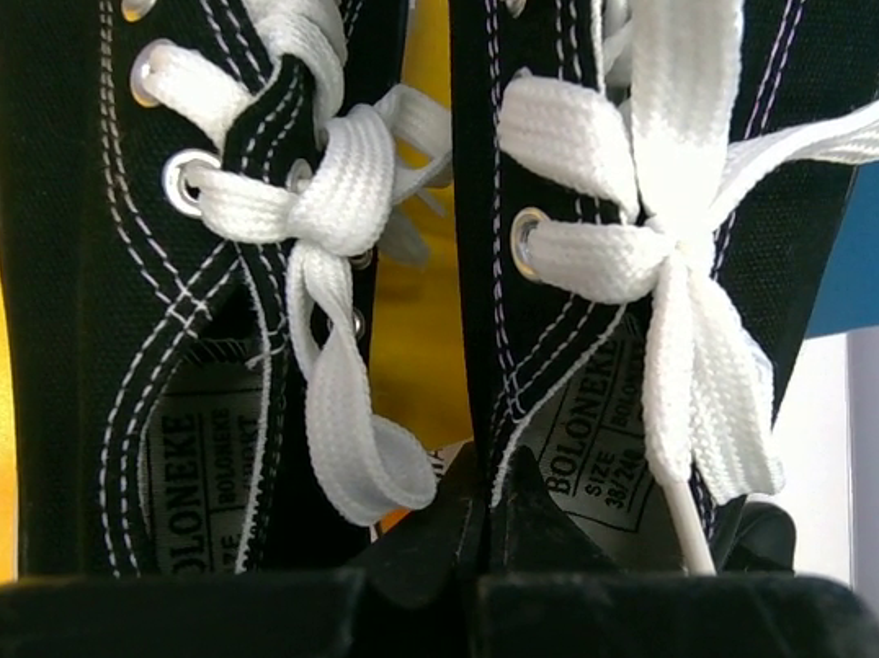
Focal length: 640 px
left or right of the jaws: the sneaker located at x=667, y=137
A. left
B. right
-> B
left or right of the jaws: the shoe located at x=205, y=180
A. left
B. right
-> A
